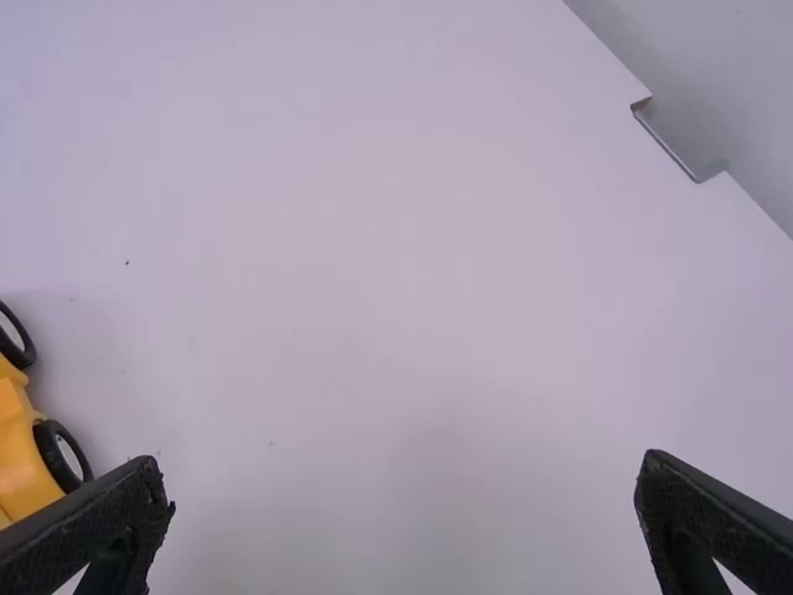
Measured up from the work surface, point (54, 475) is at 26 mm.
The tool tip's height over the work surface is 85 mm.
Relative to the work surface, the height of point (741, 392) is 0 mm.
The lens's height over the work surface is 183 mm.
